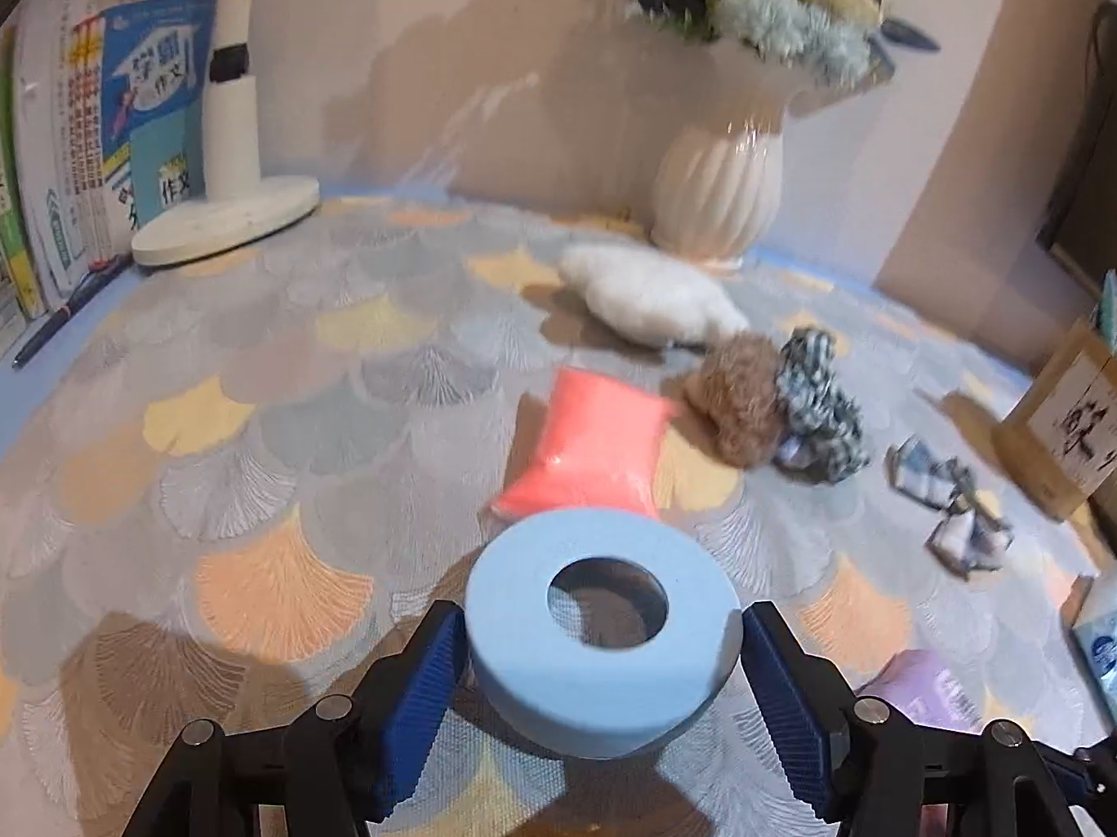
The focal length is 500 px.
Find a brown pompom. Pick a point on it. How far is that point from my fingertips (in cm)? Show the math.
Where the fingertips would meet: at (597, 609), depth ≈ 13.1 cm
Brown pompom: at (733, 388), depth ≈ 18.2 cm
Ahead = object depth − fingertip depth = 18.2 − 13.1 = 5.1 cm
Right of the fingertips ≈ 5.1 cm
Down from the fingertips ≈ -6.9 cm
Straight-line distance = √(ahead² + right² + down²) = √(5.1² + 5.1² + (-6.9)²) = 10.0 cm
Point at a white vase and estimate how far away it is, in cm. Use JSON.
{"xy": [719, 174], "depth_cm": 27.6}
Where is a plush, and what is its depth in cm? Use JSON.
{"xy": [656, 300], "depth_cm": 20.7}
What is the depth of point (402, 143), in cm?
31.8
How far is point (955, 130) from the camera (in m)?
0.301
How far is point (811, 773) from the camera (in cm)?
6.8
